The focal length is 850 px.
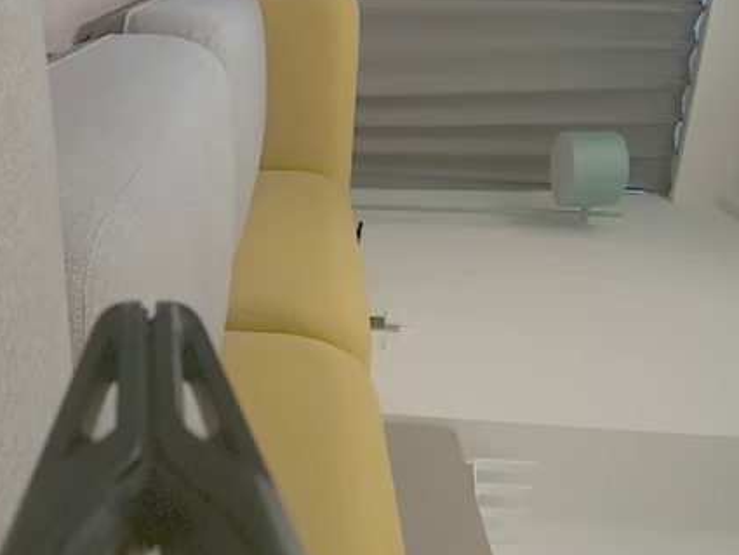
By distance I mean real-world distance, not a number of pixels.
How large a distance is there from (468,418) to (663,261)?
4.626 ft

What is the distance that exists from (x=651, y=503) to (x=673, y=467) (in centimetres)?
10.8

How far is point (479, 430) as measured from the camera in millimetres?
2138

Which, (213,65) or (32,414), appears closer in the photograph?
(32,414)

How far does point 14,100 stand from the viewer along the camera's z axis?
295 millimetres

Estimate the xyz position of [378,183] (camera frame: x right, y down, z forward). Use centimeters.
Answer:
(2.8, -42.0, 392.1)

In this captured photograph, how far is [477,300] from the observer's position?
2.821 m

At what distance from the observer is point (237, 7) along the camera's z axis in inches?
85.68

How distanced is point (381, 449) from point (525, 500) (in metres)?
0.795

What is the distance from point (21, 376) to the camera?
0.986ft

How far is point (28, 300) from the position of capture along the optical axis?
31.1 cm

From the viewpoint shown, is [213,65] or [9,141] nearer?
[9,141]

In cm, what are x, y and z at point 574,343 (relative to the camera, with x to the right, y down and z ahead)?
(54.8, 18.3, 258.4)

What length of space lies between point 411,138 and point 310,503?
2747 mm

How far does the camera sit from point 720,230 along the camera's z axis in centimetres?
365.1

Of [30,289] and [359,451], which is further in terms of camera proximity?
[359,451]

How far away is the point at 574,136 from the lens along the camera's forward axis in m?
3.448

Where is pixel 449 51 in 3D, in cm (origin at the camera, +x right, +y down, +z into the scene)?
(31.8, -94.7, 372.9)

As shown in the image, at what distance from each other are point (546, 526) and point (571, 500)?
0.088 metres

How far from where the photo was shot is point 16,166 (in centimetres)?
29.4

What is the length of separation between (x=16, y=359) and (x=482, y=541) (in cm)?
156.8
